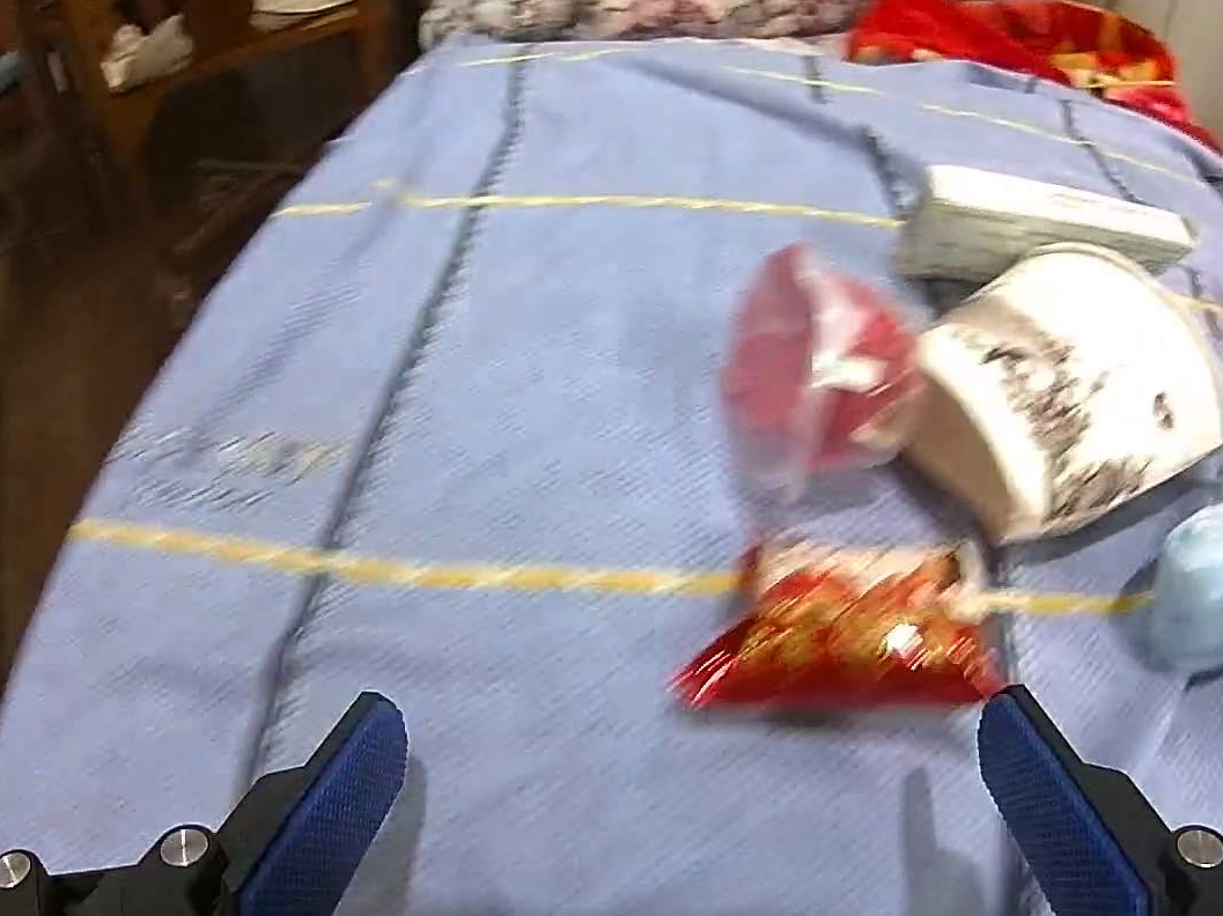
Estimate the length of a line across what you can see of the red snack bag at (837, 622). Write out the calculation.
Actual size: about 3.2 cm
Opposite edges: (837, 548), (837, 708)
Size in pixels = 708 - 548 = 160 px
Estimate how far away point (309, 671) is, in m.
0.140
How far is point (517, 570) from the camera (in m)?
0.159
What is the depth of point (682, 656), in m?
0.149
